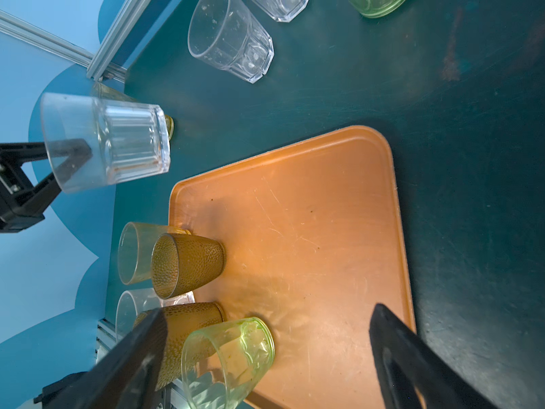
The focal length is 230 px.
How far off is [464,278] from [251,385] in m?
0.204

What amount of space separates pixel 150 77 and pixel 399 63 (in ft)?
2.005

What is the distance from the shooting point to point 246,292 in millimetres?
303

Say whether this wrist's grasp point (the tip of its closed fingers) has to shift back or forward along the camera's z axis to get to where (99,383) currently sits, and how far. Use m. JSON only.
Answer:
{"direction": "back", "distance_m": 0.037}

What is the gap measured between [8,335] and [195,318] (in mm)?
601

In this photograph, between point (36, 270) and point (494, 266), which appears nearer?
point (494, 266)

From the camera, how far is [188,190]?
1.345 feet

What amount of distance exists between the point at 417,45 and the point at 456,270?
179 millimetres

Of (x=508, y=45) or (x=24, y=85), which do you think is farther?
(x=24, y=85)

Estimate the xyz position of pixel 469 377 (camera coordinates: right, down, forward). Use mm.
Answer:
(135, 111, 174)

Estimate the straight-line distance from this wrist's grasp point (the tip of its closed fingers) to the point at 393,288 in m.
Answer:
0.150

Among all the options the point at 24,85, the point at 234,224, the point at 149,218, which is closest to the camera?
the point at 234,224

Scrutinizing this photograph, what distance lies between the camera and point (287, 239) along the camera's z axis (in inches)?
10.61

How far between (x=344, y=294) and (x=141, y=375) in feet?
0.605

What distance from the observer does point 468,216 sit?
0.177m

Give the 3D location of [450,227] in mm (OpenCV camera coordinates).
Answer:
(135, 15, 183)

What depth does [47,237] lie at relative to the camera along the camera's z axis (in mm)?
583

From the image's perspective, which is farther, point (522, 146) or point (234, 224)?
point (234, 224)

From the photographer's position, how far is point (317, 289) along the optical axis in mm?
244

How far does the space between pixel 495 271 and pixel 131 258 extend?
0.412 m

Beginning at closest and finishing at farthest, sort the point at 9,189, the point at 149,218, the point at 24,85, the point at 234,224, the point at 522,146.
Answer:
the point at 522,146 → the point at 9,189 → the point at 234,224 → the point at 149,218 → the point at 24,85

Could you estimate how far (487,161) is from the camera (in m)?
0.172

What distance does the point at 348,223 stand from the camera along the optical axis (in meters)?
0.228

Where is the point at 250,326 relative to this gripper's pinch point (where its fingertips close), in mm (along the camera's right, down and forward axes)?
(-20, 82, 168)

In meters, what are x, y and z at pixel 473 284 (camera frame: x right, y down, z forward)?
(0.142, 0.052, 0.174)

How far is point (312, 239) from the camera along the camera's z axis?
250 millimetres

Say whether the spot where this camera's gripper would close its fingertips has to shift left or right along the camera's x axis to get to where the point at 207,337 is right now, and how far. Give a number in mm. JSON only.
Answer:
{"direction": "left", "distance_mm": 58}
